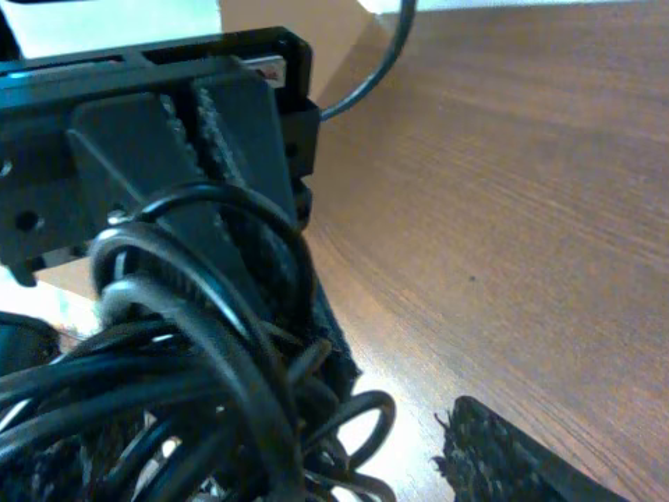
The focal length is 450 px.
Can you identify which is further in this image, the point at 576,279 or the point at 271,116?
the point at 576,279

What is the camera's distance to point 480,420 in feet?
0.271

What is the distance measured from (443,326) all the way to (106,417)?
1.478ft

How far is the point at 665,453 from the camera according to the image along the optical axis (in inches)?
12.57

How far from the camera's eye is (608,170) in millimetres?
438

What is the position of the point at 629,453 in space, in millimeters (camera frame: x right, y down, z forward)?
(207, 143, 333)

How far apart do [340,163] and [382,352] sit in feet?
1.213

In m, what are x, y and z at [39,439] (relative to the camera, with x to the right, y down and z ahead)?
(-0.043, 0.027, 0.062)

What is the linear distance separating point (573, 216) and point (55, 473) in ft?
1.534

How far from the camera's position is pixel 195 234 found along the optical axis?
0.286ft

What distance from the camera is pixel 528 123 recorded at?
1.737ft

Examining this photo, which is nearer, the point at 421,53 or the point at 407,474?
the point at 407,474

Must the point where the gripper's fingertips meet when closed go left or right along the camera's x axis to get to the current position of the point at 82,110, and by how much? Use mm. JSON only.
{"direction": "left", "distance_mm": 47}

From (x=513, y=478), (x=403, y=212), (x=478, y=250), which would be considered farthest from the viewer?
(x=403, y=212)

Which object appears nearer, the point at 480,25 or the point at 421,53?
the point at 480,25

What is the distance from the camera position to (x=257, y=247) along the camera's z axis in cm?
9.3

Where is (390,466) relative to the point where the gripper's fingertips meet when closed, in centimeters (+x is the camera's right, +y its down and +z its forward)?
(6.3, 18.2, 36.4)

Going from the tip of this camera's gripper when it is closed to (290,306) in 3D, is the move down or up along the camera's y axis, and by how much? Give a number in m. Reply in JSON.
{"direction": "up", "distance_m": 0.024}

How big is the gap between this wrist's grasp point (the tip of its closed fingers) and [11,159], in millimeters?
85

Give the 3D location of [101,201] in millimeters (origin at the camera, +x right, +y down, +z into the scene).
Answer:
(-54, -11, 100)

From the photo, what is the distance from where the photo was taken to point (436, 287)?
1.702ft

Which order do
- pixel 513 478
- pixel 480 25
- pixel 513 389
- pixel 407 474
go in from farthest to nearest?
pixel 480 25 → pixel 407 474 → pixel 513 389 → pixel 513 478

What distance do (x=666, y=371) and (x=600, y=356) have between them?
0.142ft

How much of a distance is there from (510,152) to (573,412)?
0.944ft

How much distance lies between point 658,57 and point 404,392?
41.1 centimetres

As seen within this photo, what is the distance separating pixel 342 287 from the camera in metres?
0.634

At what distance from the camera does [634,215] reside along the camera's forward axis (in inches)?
15.85
